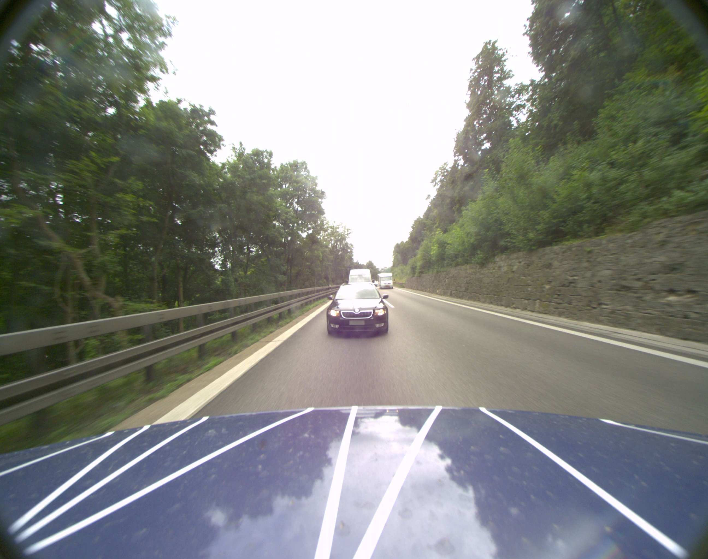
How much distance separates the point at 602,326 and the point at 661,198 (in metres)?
3.62

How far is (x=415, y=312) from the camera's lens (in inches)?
481

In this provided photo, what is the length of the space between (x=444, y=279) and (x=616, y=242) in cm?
1410

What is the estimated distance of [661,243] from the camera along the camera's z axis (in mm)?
5954

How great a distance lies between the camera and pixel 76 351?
9.23 feet

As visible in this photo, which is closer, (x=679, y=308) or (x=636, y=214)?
(x=679, y=308)

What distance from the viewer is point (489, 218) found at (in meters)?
14.5

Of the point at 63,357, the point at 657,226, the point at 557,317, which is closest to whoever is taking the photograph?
the point at 63,357

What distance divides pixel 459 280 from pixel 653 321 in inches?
474

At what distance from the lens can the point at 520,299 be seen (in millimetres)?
10551

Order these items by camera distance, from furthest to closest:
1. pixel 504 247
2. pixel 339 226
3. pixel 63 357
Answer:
pixel 339 226, pixel 504 247, pixel 63 357

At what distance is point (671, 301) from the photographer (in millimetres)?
5546

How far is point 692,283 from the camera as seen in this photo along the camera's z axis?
206 inches

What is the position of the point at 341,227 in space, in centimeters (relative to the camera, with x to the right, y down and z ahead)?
(-363, -1368, 6245)

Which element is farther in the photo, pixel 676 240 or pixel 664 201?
pixel 664 201

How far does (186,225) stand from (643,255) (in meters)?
18.6

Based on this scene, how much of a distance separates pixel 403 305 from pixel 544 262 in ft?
24.6

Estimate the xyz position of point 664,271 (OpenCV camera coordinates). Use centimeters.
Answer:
(714, -24, 574)

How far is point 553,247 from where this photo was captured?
982cm

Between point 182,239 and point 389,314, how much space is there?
39.8 ft

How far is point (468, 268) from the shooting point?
650 inches

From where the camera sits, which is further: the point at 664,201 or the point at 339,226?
the point at 339,226

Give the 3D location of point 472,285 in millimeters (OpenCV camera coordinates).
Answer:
(7267, 180, 15434)
